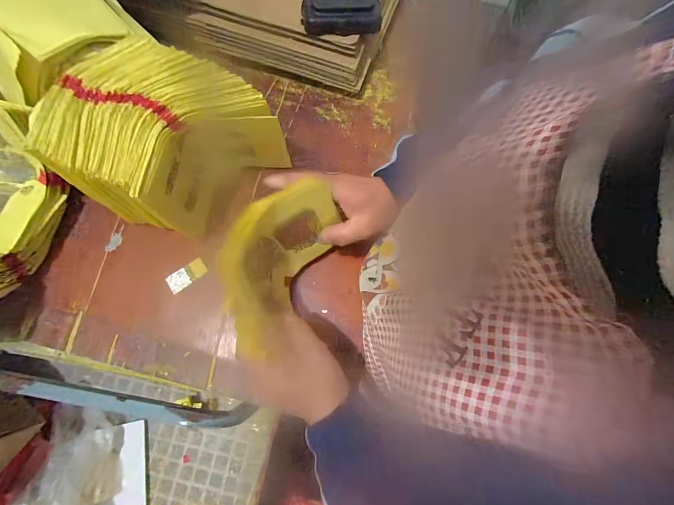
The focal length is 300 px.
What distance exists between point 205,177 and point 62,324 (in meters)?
0.258

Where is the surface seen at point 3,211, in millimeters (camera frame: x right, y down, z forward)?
(-412, -51, 374)

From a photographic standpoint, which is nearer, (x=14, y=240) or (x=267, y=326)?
(x=267, y=326)

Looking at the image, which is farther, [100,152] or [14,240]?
[14,240]

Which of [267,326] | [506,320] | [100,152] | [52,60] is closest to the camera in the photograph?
[506,320]

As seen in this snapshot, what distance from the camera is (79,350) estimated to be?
37.8 cm

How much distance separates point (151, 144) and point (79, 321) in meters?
0.255

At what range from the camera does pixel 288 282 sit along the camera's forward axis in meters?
0.378

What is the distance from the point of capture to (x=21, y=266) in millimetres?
371

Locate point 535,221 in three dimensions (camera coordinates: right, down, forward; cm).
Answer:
(8.0, -1.3, 12.2)

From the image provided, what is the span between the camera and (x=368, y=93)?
48.2 cm

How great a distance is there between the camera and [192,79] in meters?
0.322

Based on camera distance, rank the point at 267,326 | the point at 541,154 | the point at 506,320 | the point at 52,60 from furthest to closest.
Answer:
the point at 52,60
the point at 267,326
the point at 506,320
the point at 541,154

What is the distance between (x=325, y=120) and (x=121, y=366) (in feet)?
1.426

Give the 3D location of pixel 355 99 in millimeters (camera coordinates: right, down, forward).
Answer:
(29, -242, 480)

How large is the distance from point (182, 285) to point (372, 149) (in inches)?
12.96

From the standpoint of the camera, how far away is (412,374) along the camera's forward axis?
0.186m

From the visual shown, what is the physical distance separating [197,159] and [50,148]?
0.439ft

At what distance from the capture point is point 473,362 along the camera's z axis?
0.506ft

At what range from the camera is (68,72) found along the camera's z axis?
1.118ft

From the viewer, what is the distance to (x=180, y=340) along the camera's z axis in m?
0.384
